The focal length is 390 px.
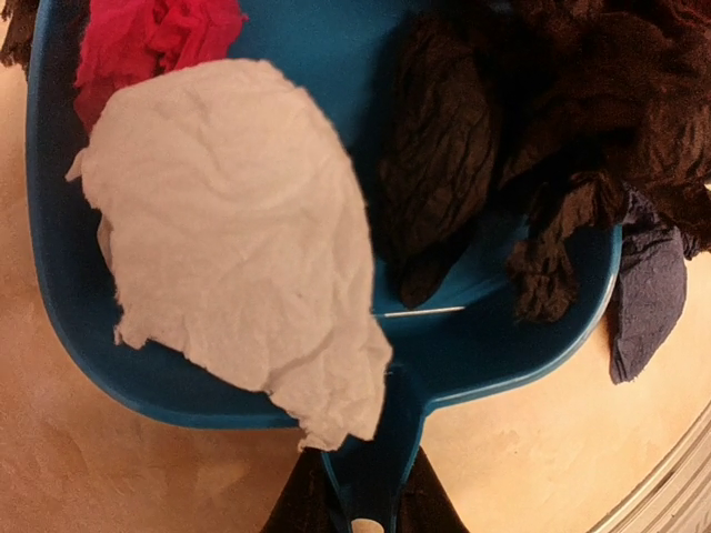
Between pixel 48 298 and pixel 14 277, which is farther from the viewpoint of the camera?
pixel 14 277

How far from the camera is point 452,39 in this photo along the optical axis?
0.224 ft

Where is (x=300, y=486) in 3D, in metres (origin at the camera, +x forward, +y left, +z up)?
(0.073, 0.012, -0.046)

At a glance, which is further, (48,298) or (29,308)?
(29,308)

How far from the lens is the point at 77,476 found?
0.275 feet

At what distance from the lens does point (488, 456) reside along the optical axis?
11.0cm

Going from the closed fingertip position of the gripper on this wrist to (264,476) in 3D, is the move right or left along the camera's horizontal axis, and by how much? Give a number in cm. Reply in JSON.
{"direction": "left", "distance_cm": 2.7}

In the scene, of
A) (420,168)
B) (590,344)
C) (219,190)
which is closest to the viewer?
(219,190)

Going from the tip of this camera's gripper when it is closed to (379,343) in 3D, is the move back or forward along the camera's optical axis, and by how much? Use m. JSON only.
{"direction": "back", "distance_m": 0.035}

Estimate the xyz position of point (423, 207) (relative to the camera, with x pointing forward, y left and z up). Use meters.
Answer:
(0.075, -0.013, 0.012)

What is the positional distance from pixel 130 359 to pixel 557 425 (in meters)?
0.128

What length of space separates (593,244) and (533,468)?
87 mm

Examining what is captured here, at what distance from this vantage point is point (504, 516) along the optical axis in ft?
0.371

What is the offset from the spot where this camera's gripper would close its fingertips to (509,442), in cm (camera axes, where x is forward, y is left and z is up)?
(1.7, -4.8, -0.6)

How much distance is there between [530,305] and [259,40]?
0.082 metres

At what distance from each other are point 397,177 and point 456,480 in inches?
3.66

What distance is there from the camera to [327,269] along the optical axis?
54 millimetres

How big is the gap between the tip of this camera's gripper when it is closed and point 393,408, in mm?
26

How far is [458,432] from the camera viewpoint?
0.351ft

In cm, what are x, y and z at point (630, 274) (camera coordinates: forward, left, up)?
(9.9, -8.3, -0.2)

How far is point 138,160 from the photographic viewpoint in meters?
0.048

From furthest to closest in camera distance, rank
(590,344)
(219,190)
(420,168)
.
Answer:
(590,344)
(420,168)
(219,190)

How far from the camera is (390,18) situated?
0.079 metres

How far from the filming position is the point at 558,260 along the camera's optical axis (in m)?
0.070

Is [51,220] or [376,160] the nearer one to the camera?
[51,220]

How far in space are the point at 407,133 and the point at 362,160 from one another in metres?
0.016
